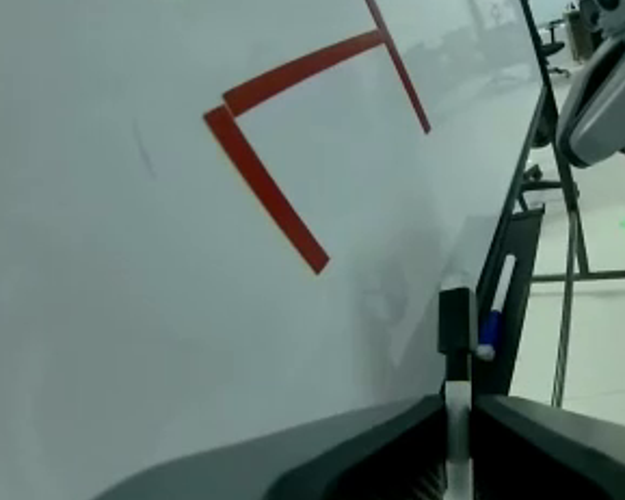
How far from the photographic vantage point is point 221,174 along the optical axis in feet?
0.423

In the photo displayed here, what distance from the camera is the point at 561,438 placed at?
2.19 inches

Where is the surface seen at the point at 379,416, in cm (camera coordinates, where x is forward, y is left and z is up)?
(9.5, -1.7, -5.2)

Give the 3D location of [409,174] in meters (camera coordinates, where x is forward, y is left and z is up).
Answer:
(0.206, -0.061, 0.050)

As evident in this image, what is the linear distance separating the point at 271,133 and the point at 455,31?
0.860ft

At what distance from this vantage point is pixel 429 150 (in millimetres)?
224

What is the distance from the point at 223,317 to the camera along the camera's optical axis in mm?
126

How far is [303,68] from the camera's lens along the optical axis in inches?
6.06

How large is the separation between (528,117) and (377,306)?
0.505m

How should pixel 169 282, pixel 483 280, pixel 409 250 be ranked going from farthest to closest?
pixel 483 280, pixel 409 250, pixel 169 282

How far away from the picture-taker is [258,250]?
13.7 cm

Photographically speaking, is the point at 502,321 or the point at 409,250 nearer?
the point at 409,250

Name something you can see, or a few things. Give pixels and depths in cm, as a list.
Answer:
- whiteboard marker (455, 457): 9.8 cm

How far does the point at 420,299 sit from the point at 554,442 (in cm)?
14.9

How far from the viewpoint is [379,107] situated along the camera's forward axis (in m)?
0.189

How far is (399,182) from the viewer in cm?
19.8

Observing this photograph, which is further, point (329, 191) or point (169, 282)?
point (329, 191)

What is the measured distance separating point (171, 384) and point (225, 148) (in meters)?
0.084
